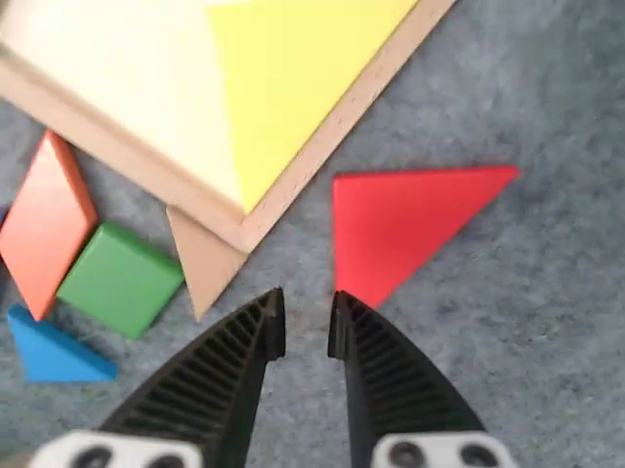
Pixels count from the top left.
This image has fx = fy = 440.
Looking at the square wooden tray seen at (x=322, y=136) and the blue triangle seen at (x=48, y=351), what sits nearer the lens is the square wooden tray.
Measured from the camera, the red triangle seen at (x=400, y=224) is 0.167 metres away.
The distance of the orange parallelogram seen at (x=44, y=235) from the big yellow triangle seen at (x=284, y=68) is about 0.104 metres.
The distance between the camera and the orange parallelogram seen at (x=44, y=235) comes out to 0.160 metres.
